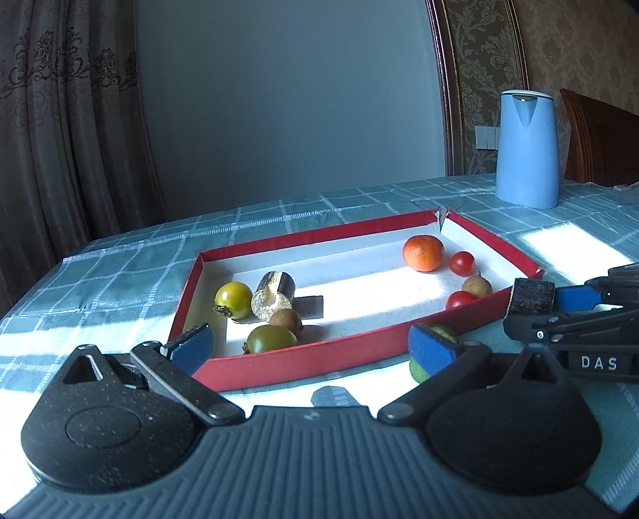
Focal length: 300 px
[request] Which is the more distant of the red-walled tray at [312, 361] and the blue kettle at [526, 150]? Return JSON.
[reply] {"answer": "blue kettle"}
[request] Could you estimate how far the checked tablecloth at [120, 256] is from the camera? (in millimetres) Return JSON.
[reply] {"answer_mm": 454}
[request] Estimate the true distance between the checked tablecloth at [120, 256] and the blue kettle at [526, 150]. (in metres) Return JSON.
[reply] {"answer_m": 0.777}
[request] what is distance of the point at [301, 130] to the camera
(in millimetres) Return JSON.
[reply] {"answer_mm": 1089}
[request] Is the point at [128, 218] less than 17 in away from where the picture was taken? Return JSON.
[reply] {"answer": false}
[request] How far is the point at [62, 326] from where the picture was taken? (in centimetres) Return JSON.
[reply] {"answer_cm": 26.0}
